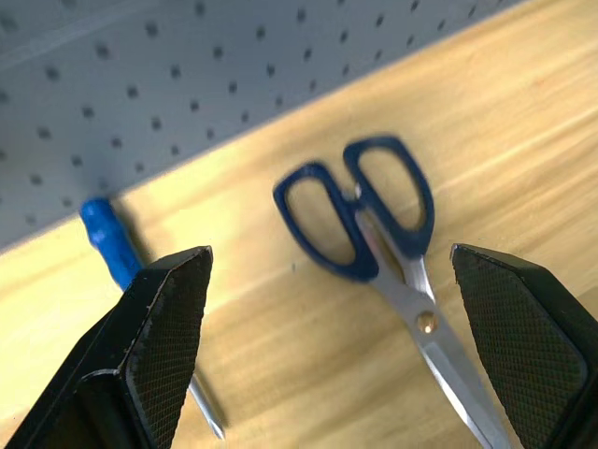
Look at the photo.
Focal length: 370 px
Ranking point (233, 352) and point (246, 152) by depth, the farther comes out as point (246, 152).
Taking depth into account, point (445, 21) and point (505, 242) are 15.2 cm apart.
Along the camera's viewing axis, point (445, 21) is 24.1 cm out.
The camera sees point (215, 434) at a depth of 17.4 cm.
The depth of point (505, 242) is 19.4 cm.
